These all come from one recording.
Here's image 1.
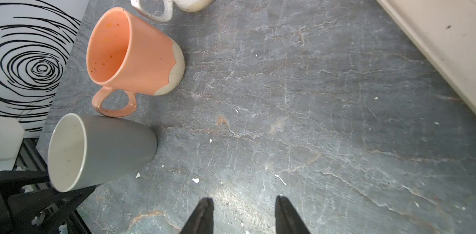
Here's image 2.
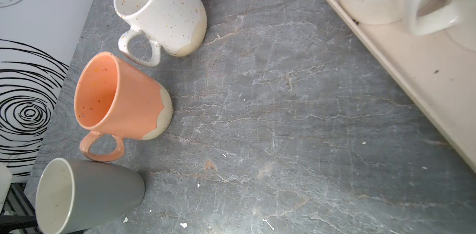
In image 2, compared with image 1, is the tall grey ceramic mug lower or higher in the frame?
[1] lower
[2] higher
[1]
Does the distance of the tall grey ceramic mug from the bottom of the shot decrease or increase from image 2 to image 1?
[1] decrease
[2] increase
[2]
